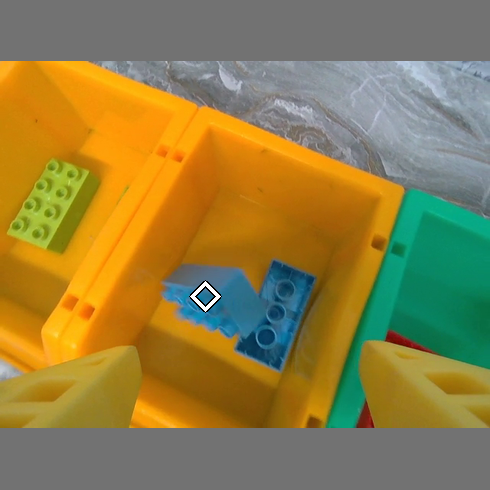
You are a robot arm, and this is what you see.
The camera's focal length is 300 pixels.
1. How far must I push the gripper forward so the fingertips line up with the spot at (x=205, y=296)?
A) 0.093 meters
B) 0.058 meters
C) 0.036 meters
B)
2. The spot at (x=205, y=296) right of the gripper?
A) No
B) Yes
A)
